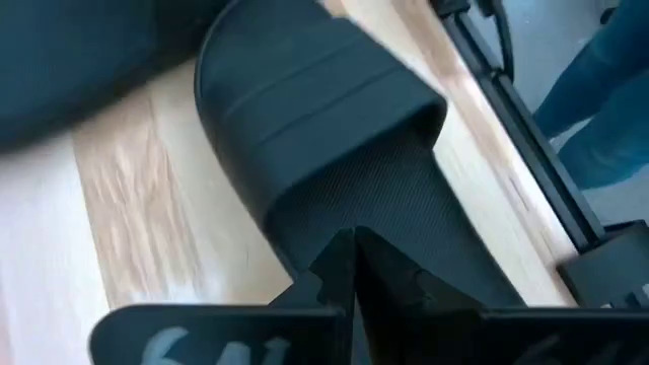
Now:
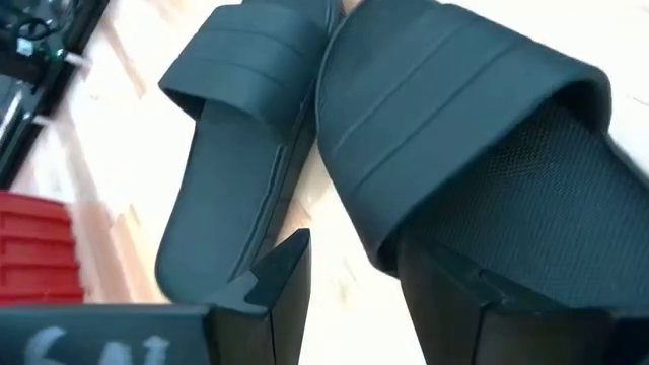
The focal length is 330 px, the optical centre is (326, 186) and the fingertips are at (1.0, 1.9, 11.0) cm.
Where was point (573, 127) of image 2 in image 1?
[413, 140]
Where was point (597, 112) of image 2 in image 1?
[432, 131]
